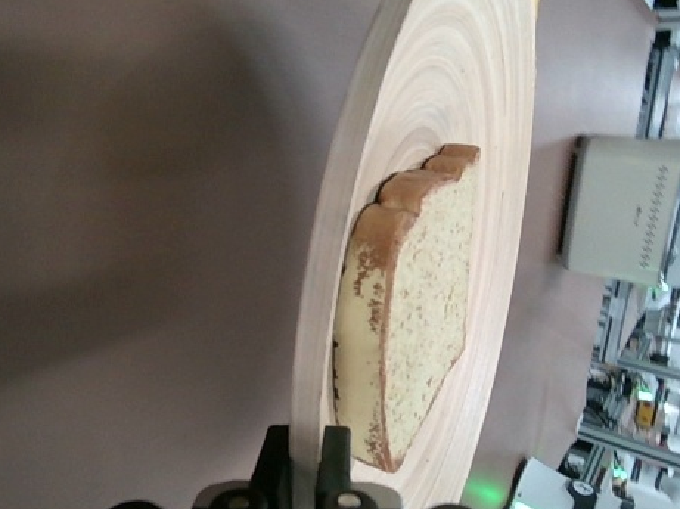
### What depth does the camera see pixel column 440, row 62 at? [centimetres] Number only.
24.0

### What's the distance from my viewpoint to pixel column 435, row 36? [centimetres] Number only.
22.5

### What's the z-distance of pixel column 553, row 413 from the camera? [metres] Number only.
1.319

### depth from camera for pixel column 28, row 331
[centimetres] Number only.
23.8

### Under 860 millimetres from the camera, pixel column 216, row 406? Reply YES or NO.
YES.

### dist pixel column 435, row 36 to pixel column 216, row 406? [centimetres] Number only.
24.3

